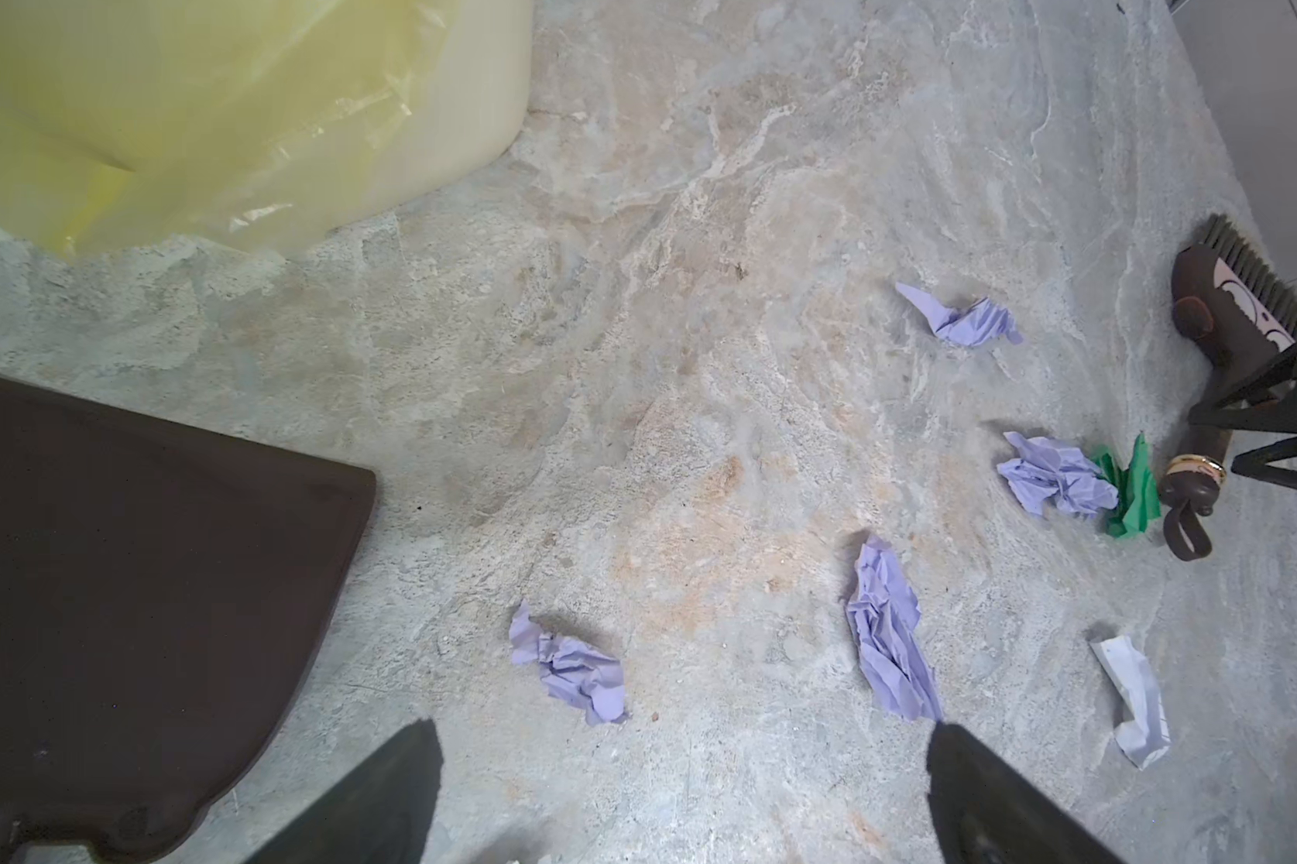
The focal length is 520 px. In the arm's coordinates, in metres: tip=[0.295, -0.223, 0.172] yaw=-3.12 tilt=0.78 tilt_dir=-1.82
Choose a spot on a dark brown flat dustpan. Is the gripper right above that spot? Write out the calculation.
Dark brown flat dustpan: pixel (139, 603)
Going straight down, the gripper lands at: (587, 667)
Offset right in the picture ≈ -0.181 m
Offset up in the picture ≈ 0.028 m
Picture right, in the arm's axes = (cos(yaw), sin(yaw)) = (cos(-3.12), sin(-3.12)) = (-1.000, -0.022)
Picture up, in the arm's axes = (-sin(yaw), cos(yaw)) = (0.022, -1.000)
Move = offset right · picture right + offset up · picture up = -0.181 · (-1.000, -0.022) + 0.028 · (0.022, -1.000) = (0.182, -0.024) m
Goal = tip + move = (0.295, -0.223) + (0.182, -0.024) = (0.477, -0.247) m
Length of the move = √(0.182² + (-0.024)²) = 0.184 m
Lined up (within 0.02 m)? 0.184 ≥ 0.02, so no
